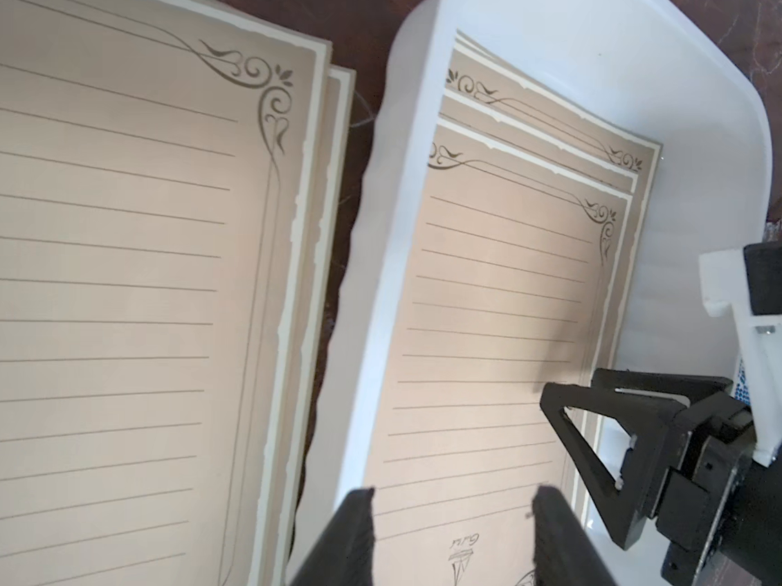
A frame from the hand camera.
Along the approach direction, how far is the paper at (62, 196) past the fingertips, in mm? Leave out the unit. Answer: 76
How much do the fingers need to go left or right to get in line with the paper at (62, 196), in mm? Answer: left: 124
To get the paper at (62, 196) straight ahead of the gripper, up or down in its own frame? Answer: up
